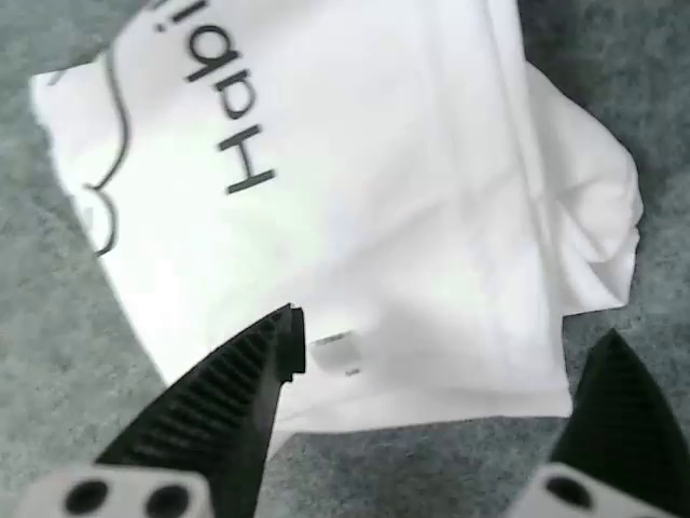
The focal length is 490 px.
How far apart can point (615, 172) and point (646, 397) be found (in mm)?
68

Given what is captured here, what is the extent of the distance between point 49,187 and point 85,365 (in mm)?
87

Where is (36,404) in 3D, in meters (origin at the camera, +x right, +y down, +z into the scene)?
(-0.159, 0.079, 0.257)

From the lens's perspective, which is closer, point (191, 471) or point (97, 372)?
point (191, 471)

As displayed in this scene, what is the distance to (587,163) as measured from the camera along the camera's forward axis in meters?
0.138

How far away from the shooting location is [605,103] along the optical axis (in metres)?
0.141

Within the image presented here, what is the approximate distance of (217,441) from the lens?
8.6 centimetres

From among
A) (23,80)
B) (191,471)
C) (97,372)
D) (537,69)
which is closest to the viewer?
(191,471)

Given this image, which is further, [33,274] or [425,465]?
[33,274]

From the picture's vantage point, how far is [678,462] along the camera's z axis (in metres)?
0.079

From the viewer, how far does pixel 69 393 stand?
247 millimetres

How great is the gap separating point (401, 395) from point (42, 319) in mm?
180

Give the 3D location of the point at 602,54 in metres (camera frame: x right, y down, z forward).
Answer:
(0.074, -0.056, 0.138)

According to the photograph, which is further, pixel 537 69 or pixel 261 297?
pixel 261 297

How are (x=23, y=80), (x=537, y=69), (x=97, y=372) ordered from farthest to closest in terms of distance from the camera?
(x=97, y=372) > (x=23, y=80) > (x=537, y=69)

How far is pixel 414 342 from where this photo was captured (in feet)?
0.509

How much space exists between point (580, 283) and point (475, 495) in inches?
3.81

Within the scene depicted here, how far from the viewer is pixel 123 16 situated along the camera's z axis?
0.588 feet

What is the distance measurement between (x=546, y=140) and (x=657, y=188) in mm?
37

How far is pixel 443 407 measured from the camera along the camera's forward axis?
16.1 cm

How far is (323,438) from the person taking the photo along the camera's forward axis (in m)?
0.204

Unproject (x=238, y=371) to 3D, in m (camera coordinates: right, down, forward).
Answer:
(-0.021, 0.025, 0.103)

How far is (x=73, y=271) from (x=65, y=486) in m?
0.171
